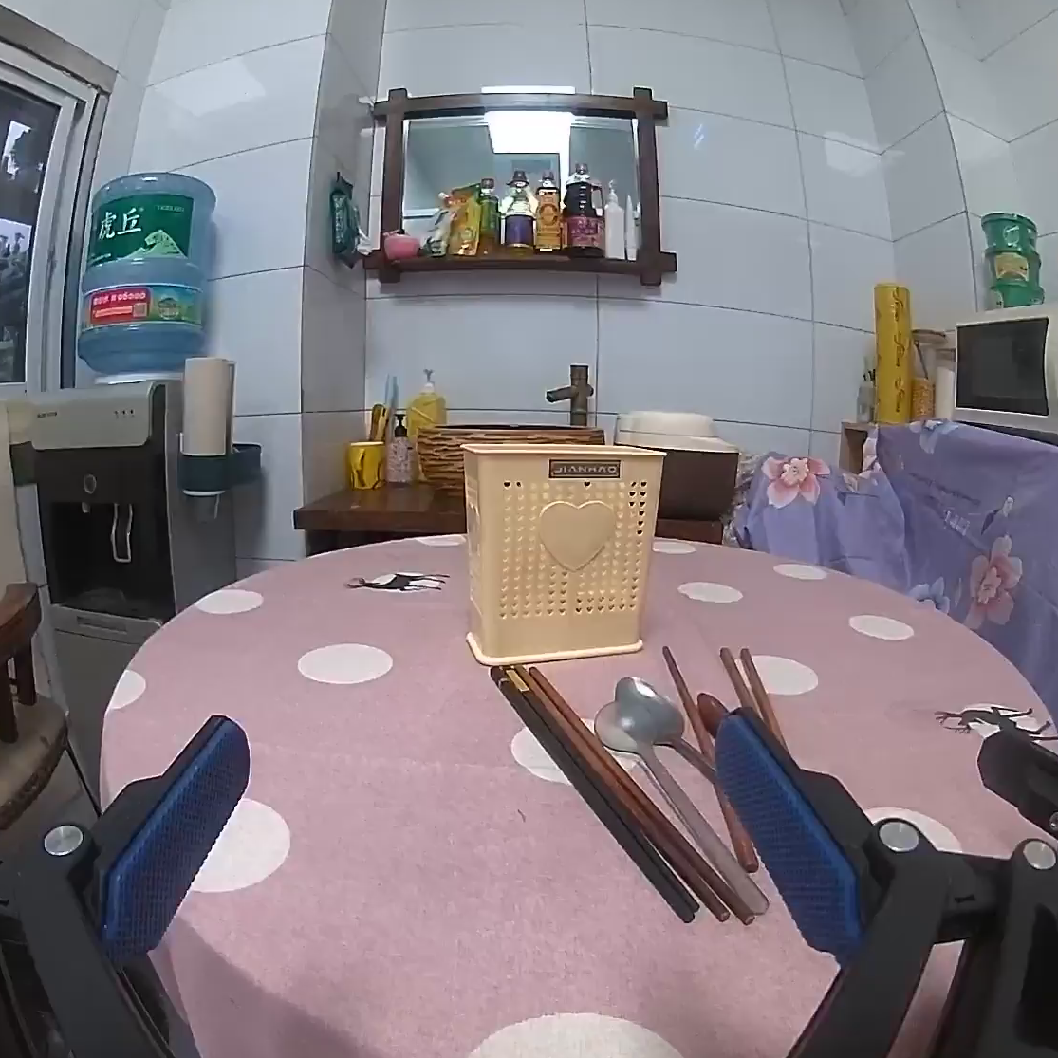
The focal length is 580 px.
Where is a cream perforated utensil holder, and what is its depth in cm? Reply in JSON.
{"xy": [562, 519], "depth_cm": 40.7}
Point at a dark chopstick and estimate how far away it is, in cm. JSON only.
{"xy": [688, 862], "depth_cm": 21.8}
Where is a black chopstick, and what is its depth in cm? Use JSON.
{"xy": [630, 841], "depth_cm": 23.3}
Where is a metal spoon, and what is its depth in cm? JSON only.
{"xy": [640, 720], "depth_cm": 32.5}
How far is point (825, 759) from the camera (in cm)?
28.2
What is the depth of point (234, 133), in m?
0.954
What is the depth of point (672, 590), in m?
0.603
